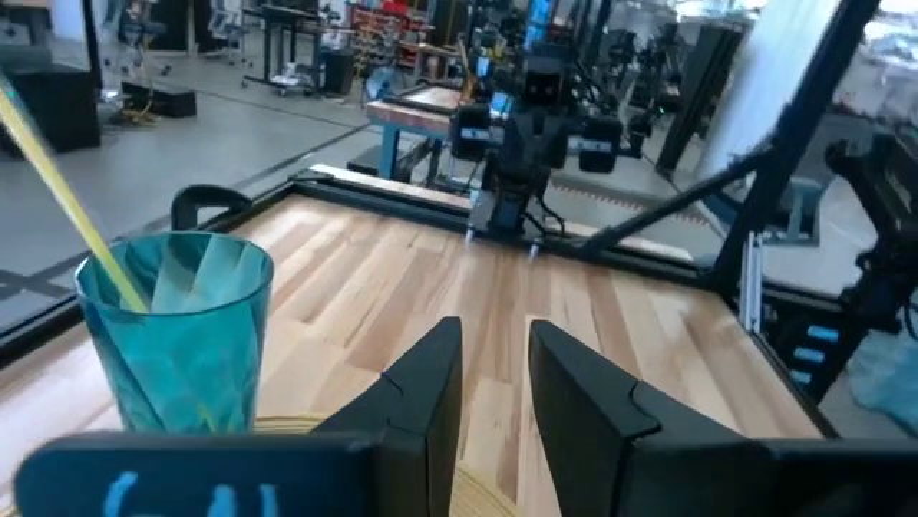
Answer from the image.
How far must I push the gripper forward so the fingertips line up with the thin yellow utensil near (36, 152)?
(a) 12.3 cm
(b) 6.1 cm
(a) 12.3 cm
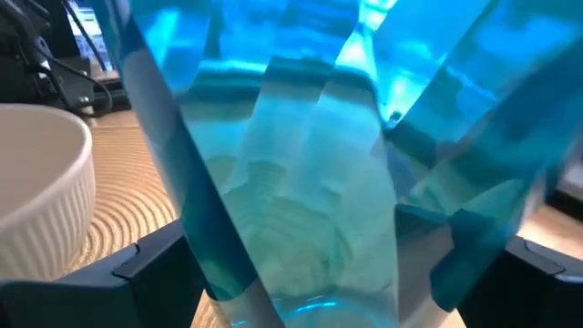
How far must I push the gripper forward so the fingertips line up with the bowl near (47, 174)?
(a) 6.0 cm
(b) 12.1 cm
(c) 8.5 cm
(c) 8.5 cm
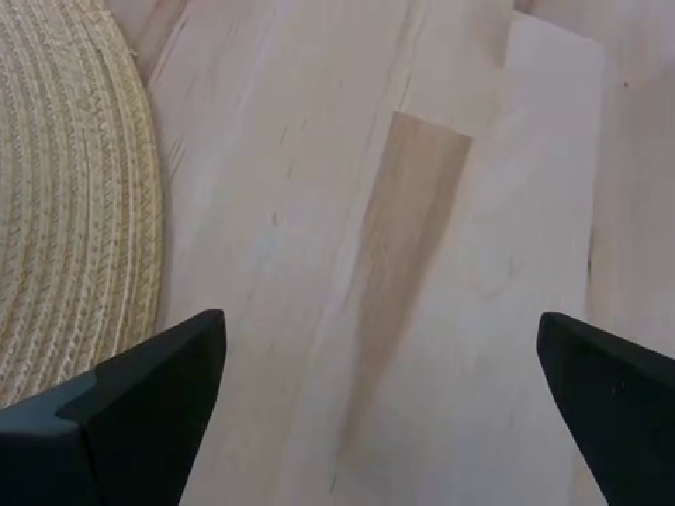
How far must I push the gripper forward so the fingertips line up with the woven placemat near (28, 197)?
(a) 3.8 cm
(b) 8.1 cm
(a) 3.8 cm
